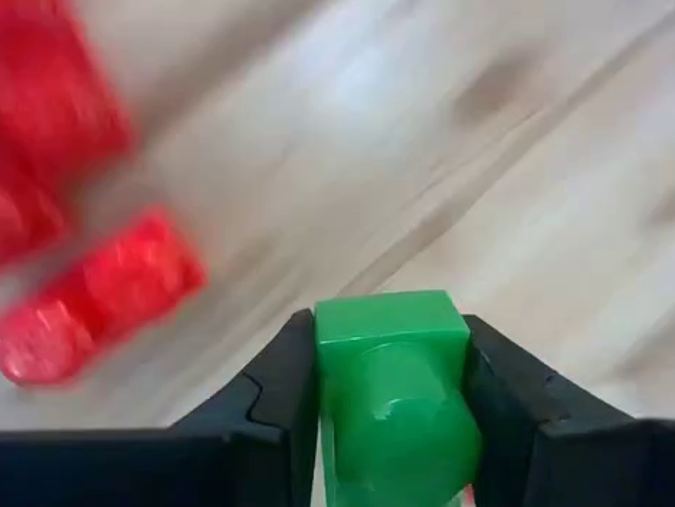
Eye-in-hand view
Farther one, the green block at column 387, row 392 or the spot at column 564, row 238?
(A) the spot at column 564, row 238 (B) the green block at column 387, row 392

(A) the spot at column 564, row 238

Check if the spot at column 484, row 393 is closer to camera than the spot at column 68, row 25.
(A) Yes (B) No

(A) Yes

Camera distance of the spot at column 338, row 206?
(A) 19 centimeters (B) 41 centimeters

(A) 19 centimeters

